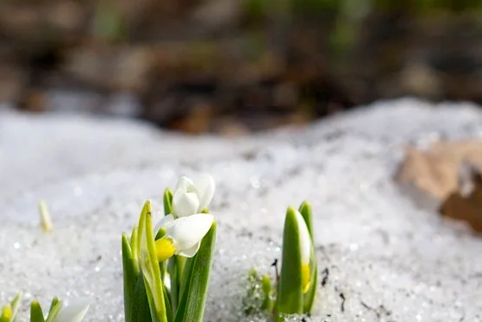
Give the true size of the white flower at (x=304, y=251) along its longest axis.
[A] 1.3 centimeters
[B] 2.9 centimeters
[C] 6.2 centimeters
[B]

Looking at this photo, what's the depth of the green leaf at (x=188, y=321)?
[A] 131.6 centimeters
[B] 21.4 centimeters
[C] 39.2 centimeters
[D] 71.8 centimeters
[C]

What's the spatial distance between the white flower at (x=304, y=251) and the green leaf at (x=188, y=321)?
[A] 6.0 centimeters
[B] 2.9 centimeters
[A]

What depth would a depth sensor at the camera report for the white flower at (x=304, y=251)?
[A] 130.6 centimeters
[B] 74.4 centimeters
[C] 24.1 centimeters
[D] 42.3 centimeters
[D]

